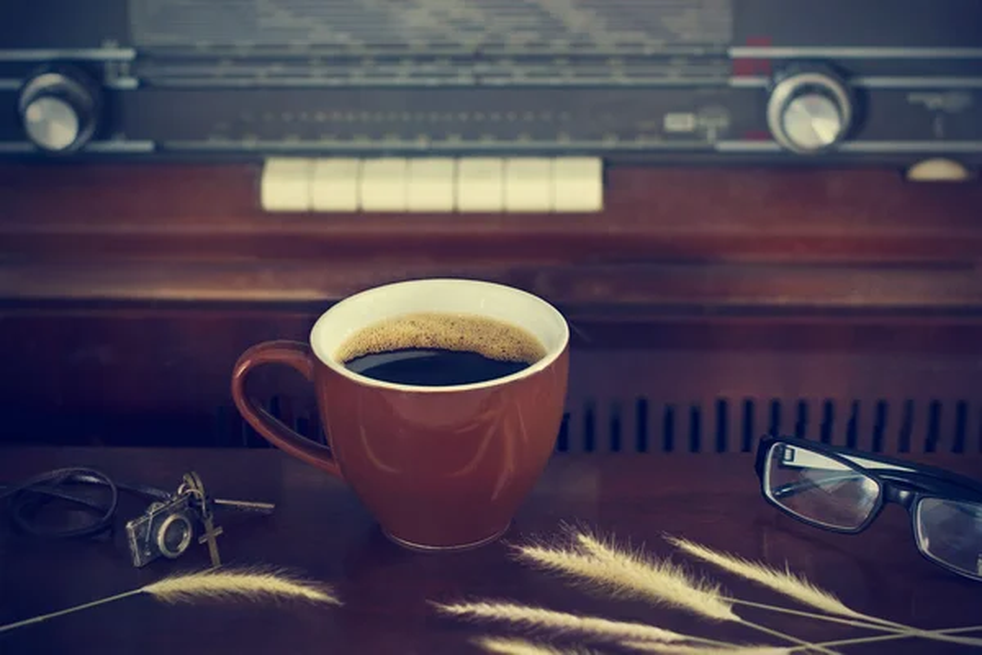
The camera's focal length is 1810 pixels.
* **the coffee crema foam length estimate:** 7.3 cm.
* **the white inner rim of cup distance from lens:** 68.8 cm.
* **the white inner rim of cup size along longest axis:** 9.3 cm.
